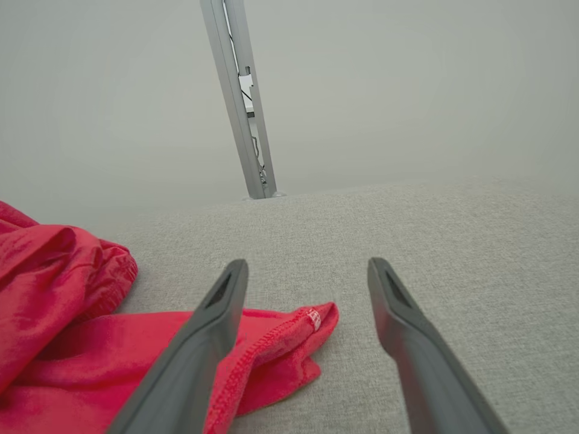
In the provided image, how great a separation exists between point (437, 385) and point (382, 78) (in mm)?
636

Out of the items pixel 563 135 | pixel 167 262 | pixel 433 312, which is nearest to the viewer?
pixel 433 312

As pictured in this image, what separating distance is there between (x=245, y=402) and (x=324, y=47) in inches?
23.61

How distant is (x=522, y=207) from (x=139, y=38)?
0.655 metres

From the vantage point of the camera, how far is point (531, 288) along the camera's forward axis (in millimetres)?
198

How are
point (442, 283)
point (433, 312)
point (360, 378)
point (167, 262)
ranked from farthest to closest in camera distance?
point (167, 262) → point (442, 283) → point (433, 312) → point (360, 378)

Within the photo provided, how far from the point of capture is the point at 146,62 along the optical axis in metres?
0.583

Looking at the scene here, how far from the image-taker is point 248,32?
567mm

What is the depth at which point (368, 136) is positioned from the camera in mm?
649

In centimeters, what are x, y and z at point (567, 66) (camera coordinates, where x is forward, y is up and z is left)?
(56.9, 30.1, -55.4)

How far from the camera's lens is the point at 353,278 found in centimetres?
22.6

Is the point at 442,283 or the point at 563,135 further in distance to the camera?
the point at 563,135

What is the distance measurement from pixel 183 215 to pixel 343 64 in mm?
426

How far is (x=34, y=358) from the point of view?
158 mm

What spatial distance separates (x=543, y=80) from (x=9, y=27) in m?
1.017

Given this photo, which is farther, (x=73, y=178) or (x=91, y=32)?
(x=73, y=178)

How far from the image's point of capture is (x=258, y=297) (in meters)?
0.219

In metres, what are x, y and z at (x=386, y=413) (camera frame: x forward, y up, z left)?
(0.138, -0.098, -0.048)

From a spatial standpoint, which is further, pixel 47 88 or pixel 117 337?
pixel 47 88

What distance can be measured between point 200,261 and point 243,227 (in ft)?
0.232

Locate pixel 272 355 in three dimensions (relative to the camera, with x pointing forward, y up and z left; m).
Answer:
(0.140, -0.067, 0.009)

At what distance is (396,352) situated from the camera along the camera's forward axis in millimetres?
74

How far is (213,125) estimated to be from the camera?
63.6cm
